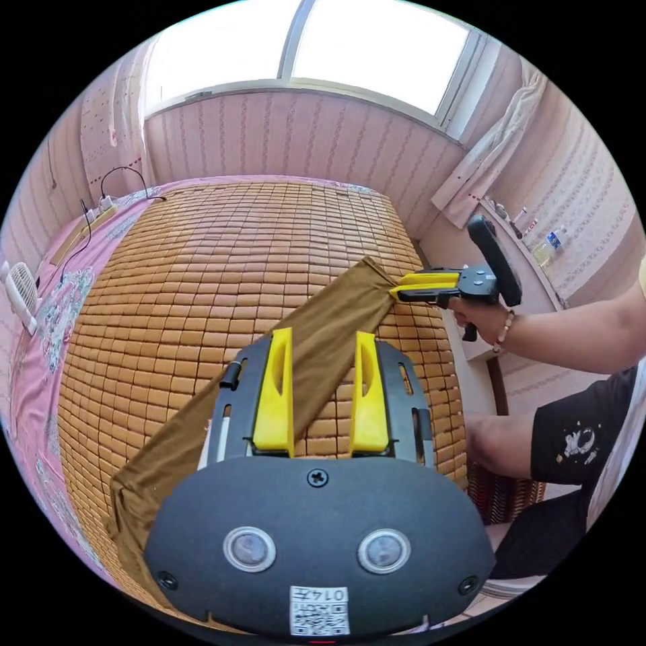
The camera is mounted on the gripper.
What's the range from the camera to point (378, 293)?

Around 13.7 inches.

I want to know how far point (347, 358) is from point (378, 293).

That's roughly 5.9 inches.

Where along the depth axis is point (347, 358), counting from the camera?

Roughly 10.7 inches from the viewpoint.

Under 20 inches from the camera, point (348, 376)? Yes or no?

Yes.

